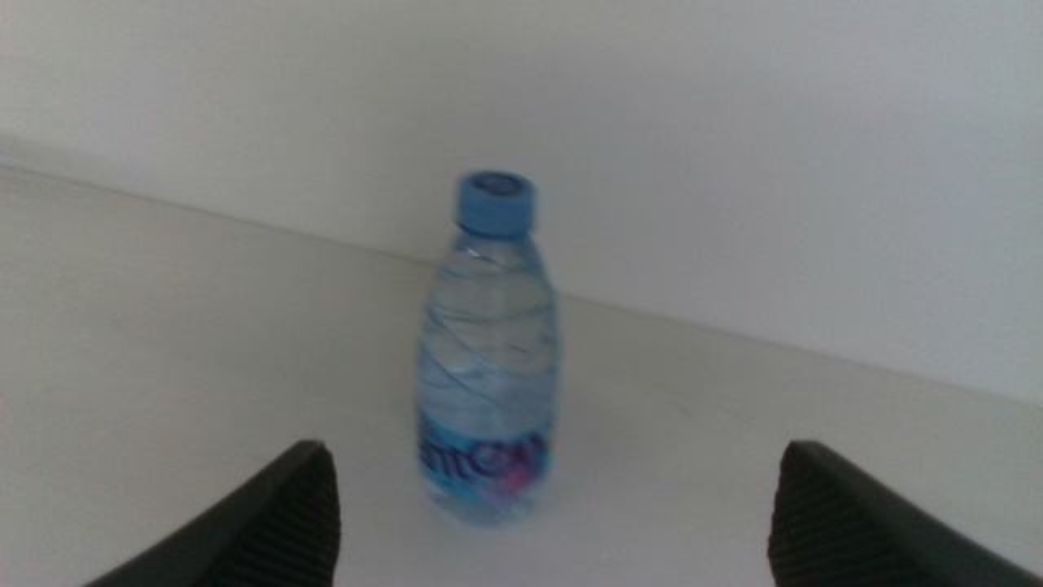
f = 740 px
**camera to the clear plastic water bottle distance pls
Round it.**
31 cm

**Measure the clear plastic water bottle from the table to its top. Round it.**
17 cm

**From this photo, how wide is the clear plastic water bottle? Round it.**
6 cm

